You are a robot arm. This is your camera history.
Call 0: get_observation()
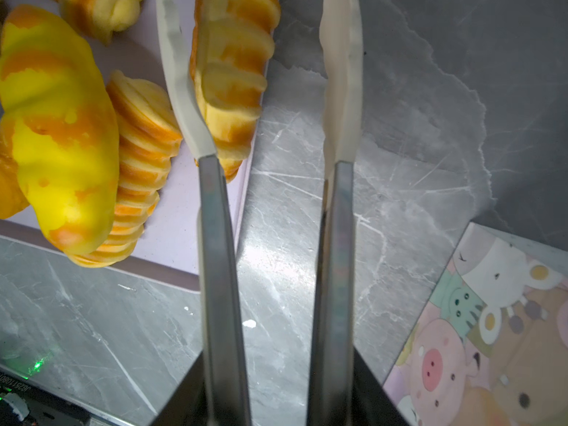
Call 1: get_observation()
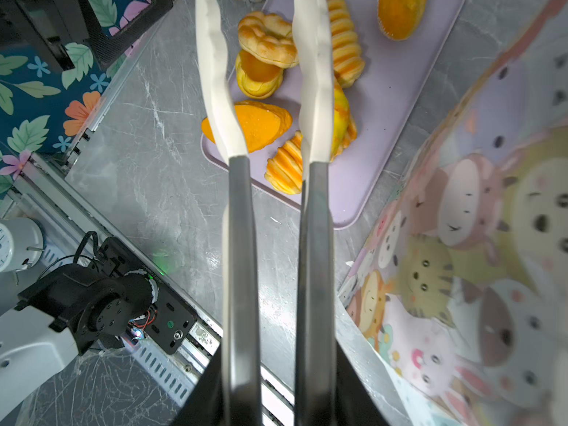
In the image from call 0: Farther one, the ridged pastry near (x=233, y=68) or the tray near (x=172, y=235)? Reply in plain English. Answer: Between the ridged pastry near (x=233, y=68) and the tray near (x=172, y=235), the object deeper in the scene is the tray.
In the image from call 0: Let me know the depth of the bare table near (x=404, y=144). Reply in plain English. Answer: In camera coordinates, the bare table near (x=404, y=144) has a depth of 6.9 inches.
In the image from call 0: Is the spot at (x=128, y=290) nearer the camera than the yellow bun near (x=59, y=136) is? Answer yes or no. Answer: No
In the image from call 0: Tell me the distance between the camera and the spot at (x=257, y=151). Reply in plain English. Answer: The depth of the spot at (x=257, y=151) is 7.4 inches.
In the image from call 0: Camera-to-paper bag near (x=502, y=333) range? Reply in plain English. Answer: From the look of it, the paper bag near (x=502, y=333) is 5.4 inches from the camera.
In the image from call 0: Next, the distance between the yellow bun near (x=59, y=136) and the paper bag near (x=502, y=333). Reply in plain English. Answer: The straight-line distance between the yellow bun near (x=59, y=136) and the paper bag near (x=502, y=333) is 9.6 inches.
